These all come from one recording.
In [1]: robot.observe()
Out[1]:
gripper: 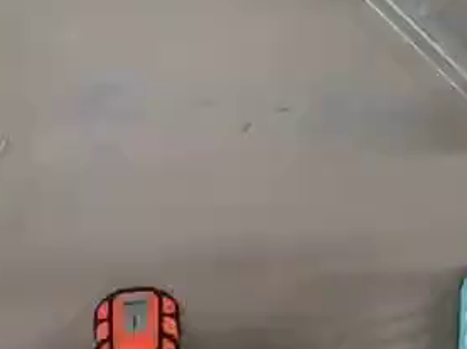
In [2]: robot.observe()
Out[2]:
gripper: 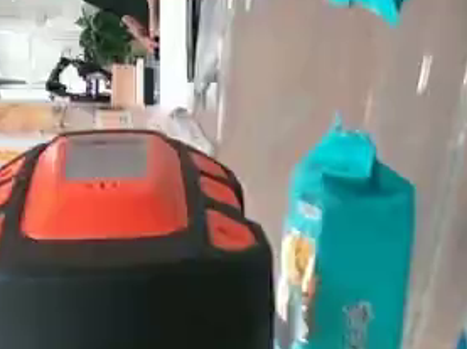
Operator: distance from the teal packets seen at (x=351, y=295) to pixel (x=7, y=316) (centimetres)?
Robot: 15.2 centimeters
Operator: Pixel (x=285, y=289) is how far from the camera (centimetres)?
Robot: 24.3 centimeters
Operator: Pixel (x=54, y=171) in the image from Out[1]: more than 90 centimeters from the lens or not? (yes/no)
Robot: no
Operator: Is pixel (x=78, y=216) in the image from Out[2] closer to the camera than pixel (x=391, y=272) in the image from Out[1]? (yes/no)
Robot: yes
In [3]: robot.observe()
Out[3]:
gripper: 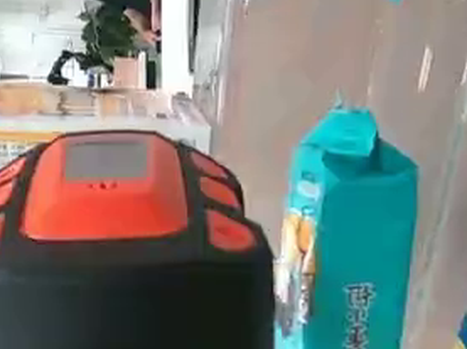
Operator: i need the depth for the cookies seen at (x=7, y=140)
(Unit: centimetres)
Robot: 25.5 centimeters
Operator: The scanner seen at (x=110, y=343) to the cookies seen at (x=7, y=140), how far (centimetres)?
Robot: 18.7 centimeters
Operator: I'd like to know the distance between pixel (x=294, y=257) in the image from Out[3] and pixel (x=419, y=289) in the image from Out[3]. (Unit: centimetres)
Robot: 11.4 centimeters
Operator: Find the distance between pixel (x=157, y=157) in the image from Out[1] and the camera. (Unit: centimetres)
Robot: 55.7 centimeters
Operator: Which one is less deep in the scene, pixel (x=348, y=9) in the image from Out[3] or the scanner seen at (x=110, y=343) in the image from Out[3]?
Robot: the scanner seen at (x=110, y=343) in the image from Out[3]
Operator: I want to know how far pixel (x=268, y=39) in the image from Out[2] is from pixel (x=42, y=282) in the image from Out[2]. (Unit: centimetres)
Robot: 70.8 centimeters
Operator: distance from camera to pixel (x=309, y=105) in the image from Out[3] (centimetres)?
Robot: 62.2 centimeters
